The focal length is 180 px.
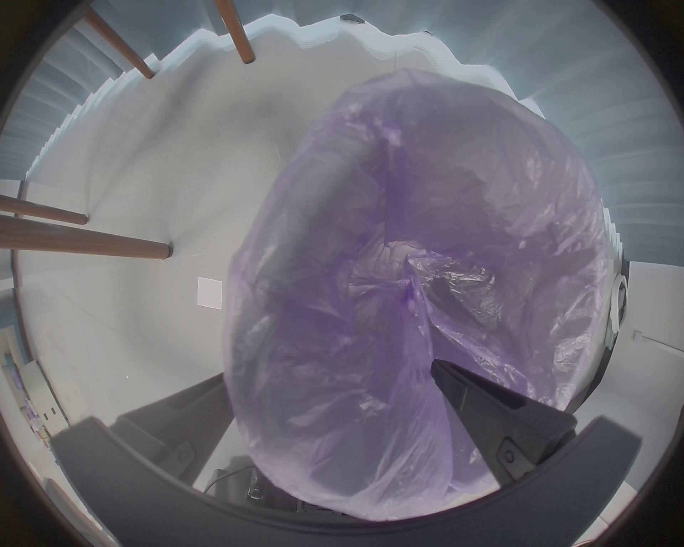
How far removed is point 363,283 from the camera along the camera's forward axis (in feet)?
0.485

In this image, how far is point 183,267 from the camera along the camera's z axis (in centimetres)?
25.9

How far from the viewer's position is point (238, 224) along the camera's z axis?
0.262 meters

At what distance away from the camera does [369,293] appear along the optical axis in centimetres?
14.9

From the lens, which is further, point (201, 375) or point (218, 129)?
point (201, 375)

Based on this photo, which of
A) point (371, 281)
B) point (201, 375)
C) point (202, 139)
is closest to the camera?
point (371, 281)

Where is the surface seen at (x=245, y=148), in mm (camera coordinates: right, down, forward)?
(-165, -212, 249)

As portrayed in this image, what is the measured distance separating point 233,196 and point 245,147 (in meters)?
0.090

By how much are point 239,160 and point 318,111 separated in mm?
160

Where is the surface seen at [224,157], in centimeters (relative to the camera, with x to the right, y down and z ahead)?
(-20.2, -19.9, 24.7)

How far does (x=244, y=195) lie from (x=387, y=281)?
25.8 centimetres

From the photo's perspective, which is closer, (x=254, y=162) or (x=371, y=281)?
(x=371, y=281)

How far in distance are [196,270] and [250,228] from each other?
0.413 ft

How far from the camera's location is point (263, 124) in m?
0.247

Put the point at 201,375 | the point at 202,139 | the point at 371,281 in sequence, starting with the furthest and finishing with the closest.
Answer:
the point at 201,375, the point at 202,139, the point at 371,281

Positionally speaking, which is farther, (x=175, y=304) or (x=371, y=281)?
(x=175, y=304)

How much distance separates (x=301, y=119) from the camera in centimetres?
25.2

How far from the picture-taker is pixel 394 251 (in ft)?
0.493

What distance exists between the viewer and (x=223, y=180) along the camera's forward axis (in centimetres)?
25.2

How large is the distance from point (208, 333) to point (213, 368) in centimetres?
7.4

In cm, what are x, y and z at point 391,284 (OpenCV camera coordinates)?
(4.0, 0.8, 14.9)

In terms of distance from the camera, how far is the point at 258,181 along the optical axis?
25.8 centimetres

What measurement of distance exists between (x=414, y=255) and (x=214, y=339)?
13.40 inches
